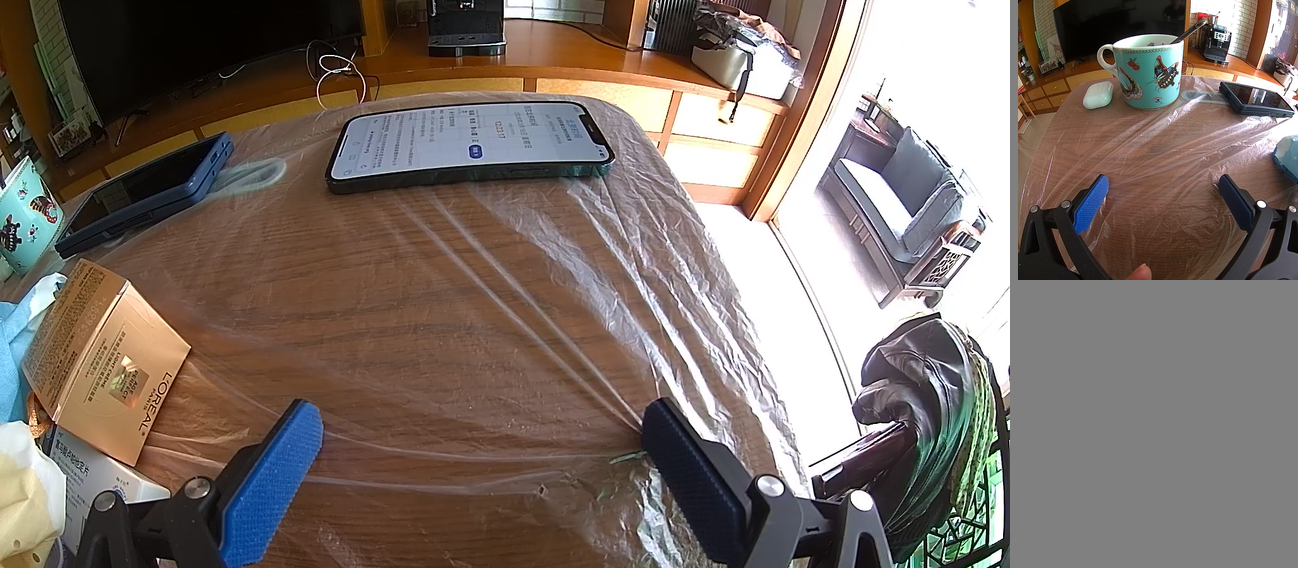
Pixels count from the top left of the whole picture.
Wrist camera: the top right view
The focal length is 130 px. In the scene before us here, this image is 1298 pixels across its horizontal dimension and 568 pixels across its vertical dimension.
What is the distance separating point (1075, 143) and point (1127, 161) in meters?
0.073

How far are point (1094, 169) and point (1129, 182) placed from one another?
0.039 meters

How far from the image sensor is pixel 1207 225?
86mm

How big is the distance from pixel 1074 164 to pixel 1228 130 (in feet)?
0.587

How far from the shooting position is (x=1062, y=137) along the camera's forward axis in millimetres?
144

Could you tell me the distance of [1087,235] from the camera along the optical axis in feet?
0.265

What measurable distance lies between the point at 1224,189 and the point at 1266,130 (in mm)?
124

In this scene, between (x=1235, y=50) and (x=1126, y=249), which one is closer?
(x=1126, y=249)

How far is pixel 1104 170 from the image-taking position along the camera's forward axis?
0.384 feet

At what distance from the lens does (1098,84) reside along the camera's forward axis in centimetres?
17.7

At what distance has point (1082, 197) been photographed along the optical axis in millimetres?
73

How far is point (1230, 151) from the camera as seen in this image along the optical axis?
0.125m

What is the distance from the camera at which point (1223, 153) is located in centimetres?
12.4

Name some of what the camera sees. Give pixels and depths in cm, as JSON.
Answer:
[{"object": "turquoise butterfly mug", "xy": [1149, 71], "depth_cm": 12.0}, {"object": "dark blue phone", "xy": [1257, 99], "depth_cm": 15.9}, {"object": "white earbud case", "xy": [1098, 95], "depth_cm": 16.4}, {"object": "wooden table", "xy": [1063, 129], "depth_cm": 15.2}]

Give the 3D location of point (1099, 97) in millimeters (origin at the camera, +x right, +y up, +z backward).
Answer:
(-81, 58, -164)

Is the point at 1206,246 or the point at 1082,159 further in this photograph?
the point at 1082,159

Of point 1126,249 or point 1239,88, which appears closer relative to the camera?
point 1126,249

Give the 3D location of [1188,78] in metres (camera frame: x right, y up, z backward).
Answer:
(0.052, 0.108, -0.210)
